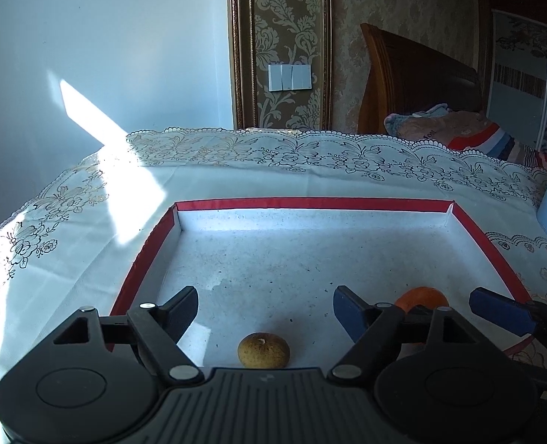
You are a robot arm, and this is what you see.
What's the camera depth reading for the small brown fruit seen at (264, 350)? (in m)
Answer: 0.147 meters
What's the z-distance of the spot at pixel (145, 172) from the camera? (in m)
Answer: 0.417 meters
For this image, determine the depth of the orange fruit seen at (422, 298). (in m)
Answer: 0.162 meters
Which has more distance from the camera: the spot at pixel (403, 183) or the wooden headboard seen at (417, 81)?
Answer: The wooden headboard seen at (417, 81)
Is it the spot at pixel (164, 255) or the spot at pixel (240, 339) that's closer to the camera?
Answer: The spot at pixel (240, 339)
